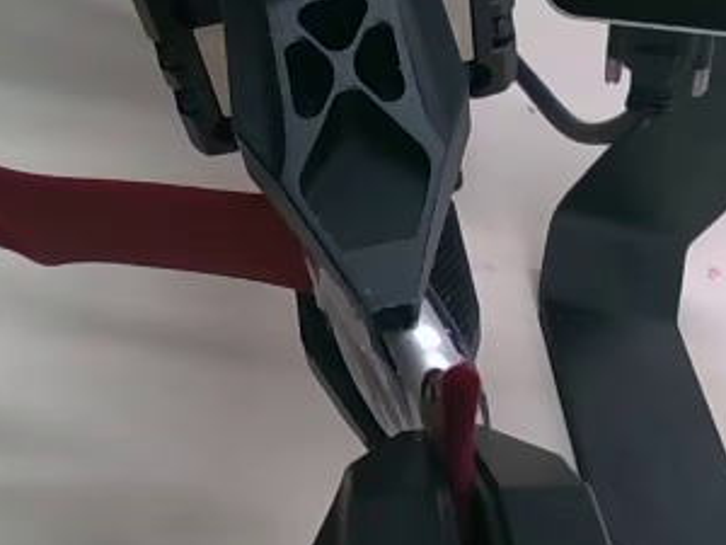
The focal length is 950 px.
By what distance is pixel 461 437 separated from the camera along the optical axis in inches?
3.38

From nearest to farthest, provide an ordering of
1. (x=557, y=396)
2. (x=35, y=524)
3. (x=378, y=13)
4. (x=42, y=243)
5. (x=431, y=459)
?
(x=431, y=459) < (x=378, y=13) < (x=42, y=243) < (x=35, y=524) < (x=557, y=396)

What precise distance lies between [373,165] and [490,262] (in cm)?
18.5

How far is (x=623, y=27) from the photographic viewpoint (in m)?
0.185

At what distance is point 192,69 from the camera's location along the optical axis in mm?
159

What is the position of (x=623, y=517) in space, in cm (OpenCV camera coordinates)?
(7.0, 6.6, 25.4)

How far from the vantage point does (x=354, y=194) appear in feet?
0.374

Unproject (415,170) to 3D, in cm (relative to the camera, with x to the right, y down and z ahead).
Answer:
(0.6, -1.2, 11.5)

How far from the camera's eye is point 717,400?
0.305 m

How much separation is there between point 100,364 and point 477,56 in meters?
0.106

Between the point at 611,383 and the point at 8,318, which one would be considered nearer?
the point at 8,318

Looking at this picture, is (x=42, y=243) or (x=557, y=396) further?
(x=557, y=396)

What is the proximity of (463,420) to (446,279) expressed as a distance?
0.108 feet

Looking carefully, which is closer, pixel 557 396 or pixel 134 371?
pixel 134 371

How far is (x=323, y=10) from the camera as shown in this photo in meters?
0.124

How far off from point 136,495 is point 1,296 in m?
0.056

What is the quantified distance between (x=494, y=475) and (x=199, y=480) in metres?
0.138

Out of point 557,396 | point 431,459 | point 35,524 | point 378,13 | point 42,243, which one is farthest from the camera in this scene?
point 557,396

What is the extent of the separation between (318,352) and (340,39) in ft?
0.160

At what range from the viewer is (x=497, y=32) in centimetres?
16.7

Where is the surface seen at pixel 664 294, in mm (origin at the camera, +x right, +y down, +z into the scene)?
(96, 7, 307)

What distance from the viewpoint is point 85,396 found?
0.206 m

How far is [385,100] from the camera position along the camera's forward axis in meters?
0.118
